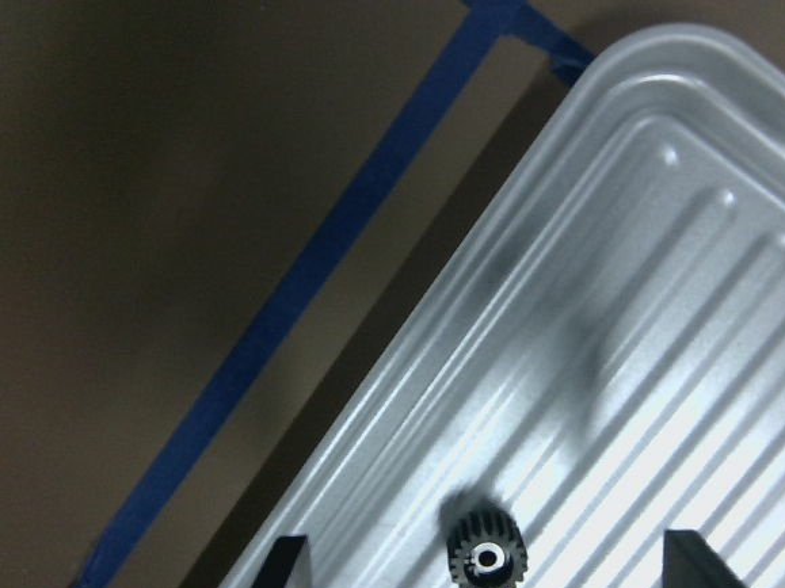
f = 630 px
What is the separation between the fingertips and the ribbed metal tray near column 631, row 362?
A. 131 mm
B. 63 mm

B. 63 mm

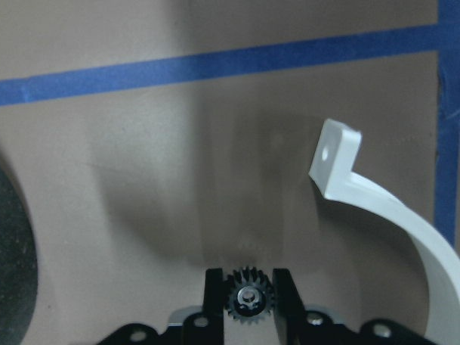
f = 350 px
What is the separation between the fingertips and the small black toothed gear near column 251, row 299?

17 mm

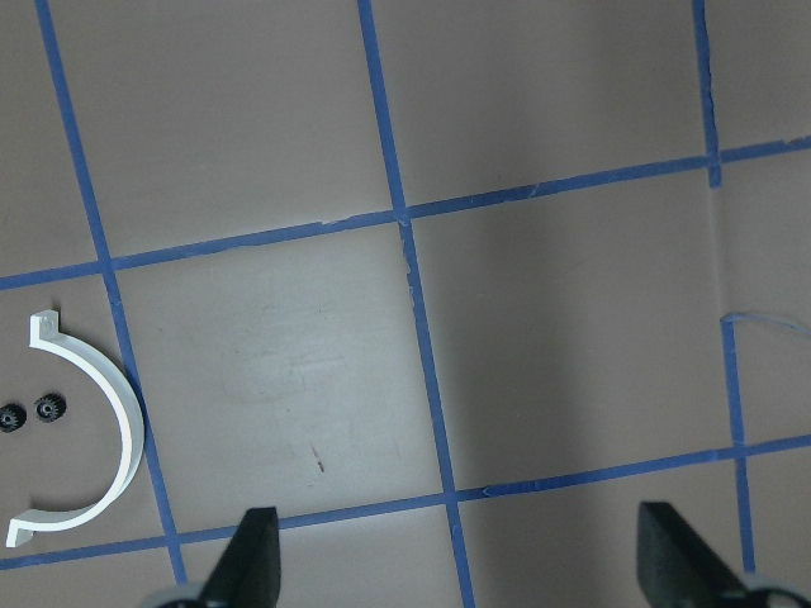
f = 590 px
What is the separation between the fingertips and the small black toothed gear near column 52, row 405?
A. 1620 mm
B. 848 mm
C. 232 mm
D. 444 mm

D. 444 mm

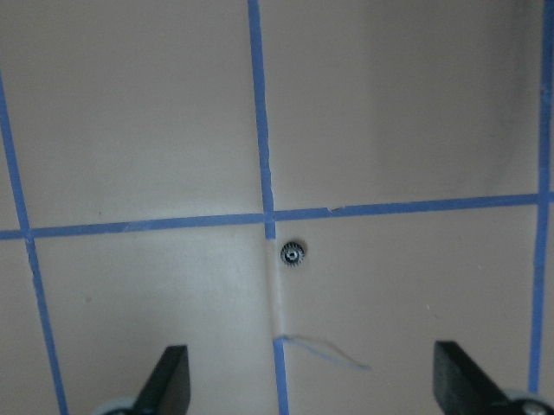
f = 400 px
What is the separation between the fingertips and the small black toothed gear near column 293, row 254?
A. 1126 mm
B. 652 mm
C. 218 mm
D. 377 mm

C. 218 mm

